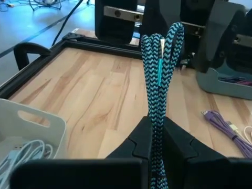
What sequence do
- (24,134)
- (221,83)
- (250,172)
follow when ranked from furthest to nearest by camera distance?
1. (221,83)
2. (24,134)
3. (250,172)

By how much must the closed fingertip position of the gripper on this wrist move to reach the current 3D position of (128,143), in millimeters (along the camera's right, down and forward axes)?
(-19, 0, -38)

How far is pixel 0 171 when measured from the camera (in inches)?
10.40

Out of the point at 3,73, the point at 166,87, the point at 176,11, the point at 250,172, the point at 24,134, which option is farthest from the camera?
the point at 3,73

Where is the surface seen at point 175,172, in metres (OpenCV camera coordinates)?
(0.021, 0.033, 0.069)

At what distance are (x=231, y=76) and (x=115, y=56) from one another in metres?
0.40

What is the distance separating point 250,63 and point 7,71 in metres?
2.40

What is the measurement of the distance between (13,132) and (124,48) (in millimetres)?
443

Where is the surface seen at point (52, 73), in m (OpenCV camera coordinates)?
(-0.203, -0.059, 0.489)

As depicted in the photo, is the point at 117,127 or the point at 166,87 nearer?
the point at 166,87

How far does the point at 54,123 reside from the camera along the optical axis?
10.39 inches

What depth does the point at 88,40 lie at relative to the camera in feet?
2.15

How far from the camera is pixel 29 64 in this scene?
0.48 metres

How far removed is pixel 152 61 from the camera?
95 mm

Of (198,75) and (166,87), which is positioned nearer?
(166,87)

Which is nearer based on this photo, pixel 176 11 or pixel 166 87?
pixel 166 87

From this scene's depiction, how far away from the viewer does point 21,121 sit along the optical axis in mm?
289

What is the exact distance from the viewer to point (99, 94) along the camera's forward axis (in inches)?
17.08

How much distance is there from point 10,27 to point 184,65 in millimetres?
3432

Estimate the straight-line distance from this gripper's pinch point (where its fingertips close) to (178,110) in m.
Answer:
0.32

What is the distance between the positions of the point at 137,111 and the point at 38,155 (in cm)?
21.2

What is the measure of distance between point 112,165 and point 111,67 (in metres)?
0.52

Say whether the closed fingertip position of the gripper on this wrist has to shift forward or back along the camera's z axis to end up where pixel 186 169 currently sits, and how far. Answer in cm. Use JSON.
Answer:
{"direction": "back", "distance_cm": 5.1}

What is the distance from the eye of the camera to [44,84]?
0.45 metres

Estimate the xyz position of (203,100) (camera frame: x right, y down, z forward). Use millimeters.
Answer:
(211, 16, 448)

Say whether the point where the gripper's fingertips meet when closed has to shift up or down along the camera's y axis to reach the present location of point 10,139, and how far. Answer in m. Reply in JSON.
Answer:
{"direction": "down", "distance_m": 0.057}

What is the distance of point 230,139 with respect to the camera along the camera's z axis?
34.8 cm
